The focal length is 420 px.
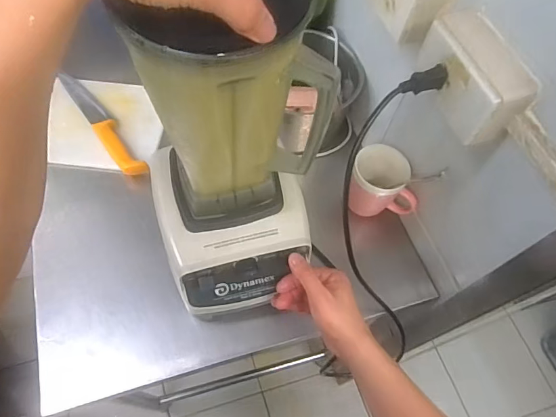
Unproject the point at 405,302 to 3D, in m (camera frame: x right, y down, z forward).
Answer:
(0.204, 0.152, 0.701)

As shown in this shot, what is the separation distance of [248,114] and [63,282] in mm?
454

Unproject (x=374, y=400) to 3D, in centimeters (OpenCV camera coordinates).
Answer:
(10.4, 20.9, 47.0)

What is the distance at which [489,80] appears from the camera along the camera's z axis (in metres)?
0.42

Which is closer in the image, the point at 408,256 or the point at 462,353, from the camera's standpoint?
the point at 408,256

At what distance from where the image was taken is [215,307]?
22.16 inches

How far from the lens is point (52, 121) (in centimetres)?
77.3

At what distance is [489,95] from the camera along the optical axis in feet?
1.38

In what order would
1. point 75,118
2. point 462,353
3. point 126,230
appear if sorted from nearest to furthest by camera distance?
point 126,230 < point 75,118 < point 462,353

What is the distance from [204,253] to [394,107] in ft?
1.26

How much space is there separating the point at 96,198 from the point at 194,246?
0.988 ft

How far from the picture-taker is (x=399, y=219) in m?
0.73

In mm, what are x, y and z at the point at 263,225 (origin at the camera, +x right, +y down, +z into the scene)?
(-18, 21, 522)

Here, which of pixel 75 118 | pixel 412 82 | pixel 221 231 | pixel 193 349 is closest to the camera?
pixel 412 82

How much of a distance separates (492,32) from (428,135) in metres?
0.21

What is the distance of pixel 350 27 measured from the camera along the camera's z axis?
2.439ft

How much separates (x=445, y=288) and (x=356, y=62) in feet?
1.28

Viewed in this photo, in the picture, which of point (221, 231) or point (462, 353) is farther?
point (462, 353)

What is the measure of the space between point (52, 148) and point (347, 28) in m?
0.59

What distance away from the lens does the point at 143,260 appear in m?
0.67

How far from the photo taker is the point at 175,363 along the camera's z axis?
23.82 inches

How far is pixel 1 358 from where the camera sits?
1324mm

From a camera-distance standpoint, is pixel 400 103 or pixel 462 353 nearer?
pixel 400 103
